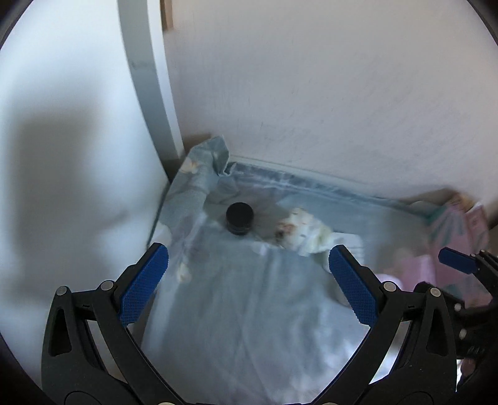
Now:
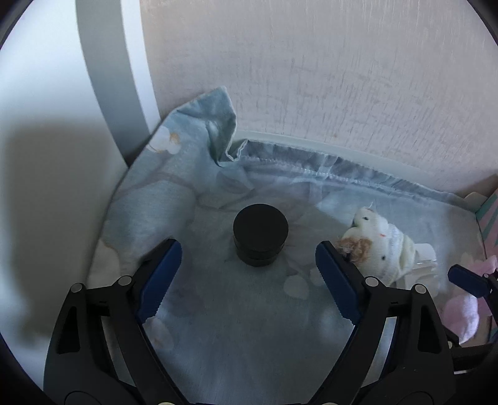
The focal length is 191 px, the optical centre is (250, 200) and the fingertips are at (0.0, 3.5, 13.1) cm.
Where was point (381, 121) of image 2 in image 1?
[321, 153]
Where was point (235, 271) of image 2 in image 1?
[226, 237]
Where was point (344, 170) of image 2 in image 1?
[297, 182]
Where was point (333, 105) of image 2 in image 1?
[288, 145]
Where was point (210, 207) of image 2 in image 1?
[214, 201]
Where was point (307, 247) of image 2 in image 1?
[267, 227]
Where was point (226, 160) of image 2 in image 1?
[223, 174]
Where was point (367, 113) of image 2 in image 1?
[311, 149]
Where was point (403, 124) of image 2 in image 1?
[339, 155]
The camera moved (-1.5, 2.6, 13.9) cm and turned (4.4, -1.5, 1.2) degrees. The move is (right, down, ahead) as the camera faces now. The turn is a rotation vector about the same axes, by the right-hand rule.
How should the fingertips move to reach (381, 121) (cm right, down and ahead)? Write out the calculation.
Match in image 1: (321, 153)
Lens distortion: too large to triangulate
Estimated depth ≈ 14.6 cm
Right of the camera ≈ 13.2 cm
Down from the camera ≈ -8.0 cm
From the fingertips = (right, down, depth) - fingertips = (13.2, -8.0, 14.6) - (0.0, 3.5, 13.1) = (13.2, -11.5, 1.5) cm
Between the fingers? no
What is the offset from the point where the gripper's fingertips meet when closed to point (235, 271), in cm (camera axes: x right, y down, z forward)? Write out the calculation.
Match in image 1: (226, 237)
Lens distortion: too large to triangulate
Estimated depth ≈ 15.3 cm
Right of the camera ≈ -1.2 cm
Down from the camera ≈ 6.0 cm
From the fingertips = (right, down, depth) - fingertips = (-1.2, 6.0, 15.3) - (0.0, 3.5, 13.1) = (-1.2, 2.5, 2.2) cm
Between the fingers? no
